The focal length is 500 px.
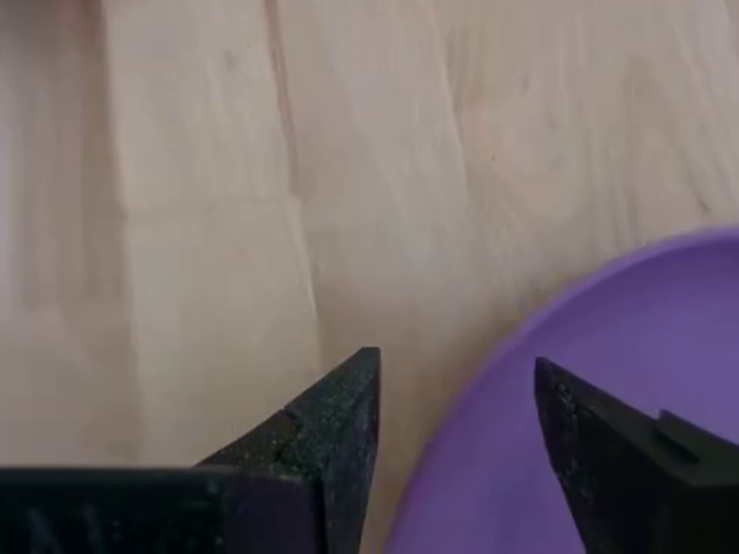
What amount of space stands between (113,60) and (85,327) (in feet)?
0.244

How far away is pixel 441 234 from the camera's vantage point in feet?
0.454

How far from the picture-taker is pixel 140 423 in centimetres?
13.0

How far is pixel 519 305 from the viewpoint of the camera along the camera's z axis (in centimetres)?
13.6

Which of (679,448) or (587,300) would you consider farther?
(587,300)

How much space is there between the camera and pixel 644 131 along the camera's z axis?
145mm

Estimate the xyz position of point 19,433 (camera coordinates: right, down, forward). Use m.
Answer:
(-0.087, 0.039, 0.129)

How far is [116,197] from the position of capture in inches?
5.43

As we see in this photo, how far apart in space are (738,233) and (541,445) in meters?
0.079

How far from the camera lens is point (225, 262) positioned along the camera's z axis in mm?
136

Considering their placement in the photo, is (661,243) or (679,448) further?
(661,243)

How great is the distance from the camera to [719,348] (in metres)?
0.128

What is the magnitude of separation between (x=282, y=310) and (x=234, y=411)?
0.029m

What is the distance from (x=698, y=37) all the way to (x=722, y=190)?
0.050 metres

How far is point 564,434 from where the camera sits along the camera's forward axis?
8.6cm

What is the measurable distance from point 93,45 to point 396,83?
86 mm

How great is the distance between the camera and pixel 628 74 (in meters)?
0.148

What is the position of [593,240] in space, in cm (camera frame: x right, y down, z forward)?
(6.5, -1.0, 14.0)

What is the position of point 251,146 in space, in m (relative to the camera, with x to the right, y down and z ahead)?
(-0.032, -0.036, 0.141)

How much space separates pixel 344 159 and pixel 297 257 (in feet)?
0.101
